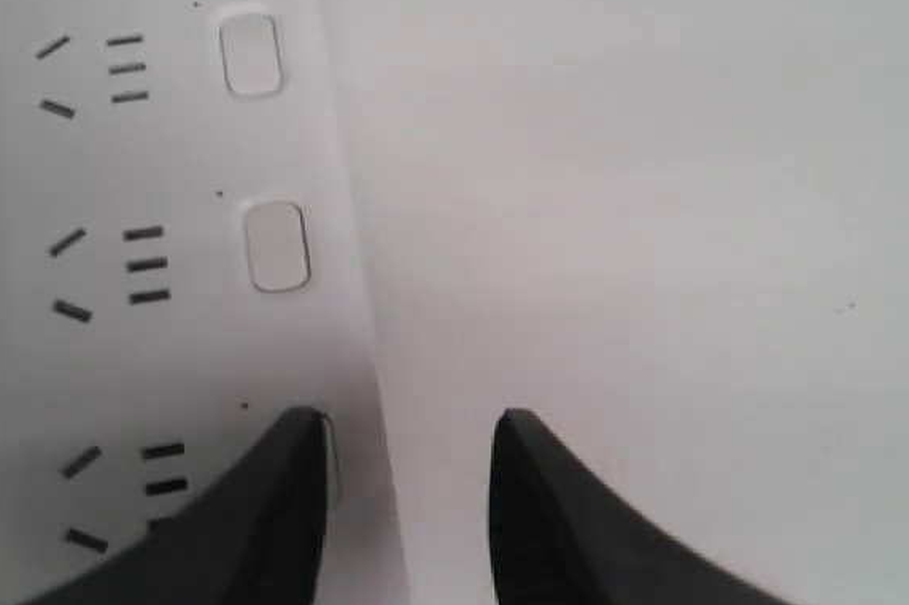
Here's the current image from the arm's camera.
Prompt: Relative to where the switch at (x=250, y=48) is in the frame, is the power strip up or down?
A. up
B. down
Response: B

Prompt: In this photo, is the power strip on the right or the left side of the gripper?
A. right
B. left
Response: B

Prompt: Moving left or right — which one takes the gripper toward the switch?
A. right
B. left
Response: B

